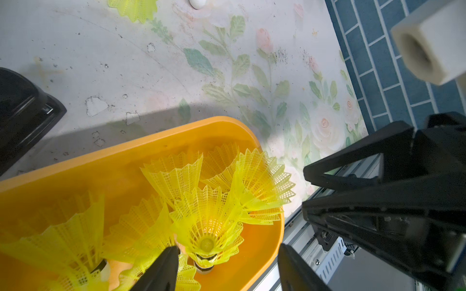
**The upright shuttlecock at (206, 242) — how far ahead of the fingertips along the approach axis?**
About 39 mm.

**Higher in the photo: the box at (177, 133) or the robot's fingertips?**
The box at (177, 133).

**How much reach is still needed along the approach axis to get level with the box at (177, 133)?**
About 77 mm.

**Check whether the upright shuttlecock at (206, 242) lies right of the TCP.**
No.

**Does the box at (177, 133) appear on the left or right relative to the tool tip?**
Left.

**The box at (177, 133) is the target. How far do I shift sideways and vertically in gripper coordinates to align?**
46 mm left, then 38 mm up.

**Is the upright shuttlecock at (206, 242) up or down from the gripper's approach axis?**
Down.

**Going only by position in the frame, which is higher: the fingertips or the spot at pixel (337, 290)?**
The fingertips.

